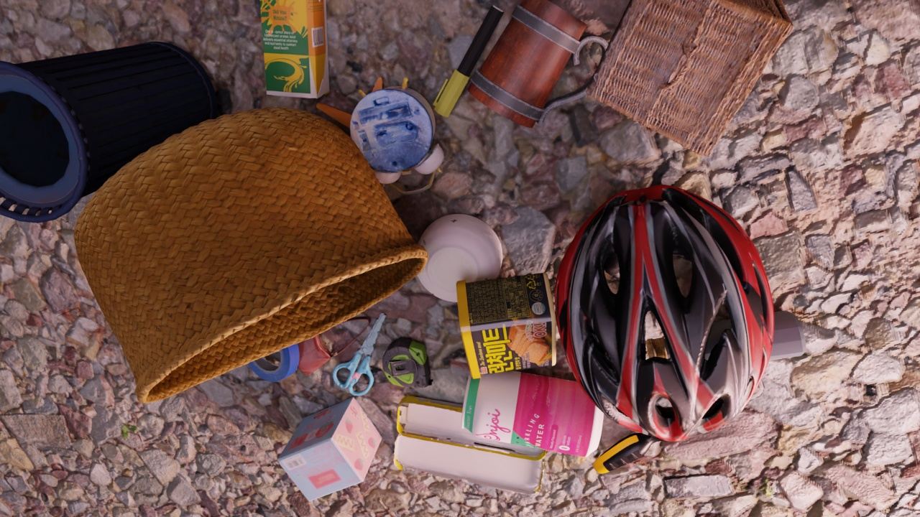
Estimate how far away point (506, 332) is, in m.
0.72
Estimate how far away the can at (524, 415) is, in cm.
81.7
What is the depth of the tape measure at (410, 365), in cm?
85.4
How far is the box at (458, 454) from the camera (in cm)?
90.0
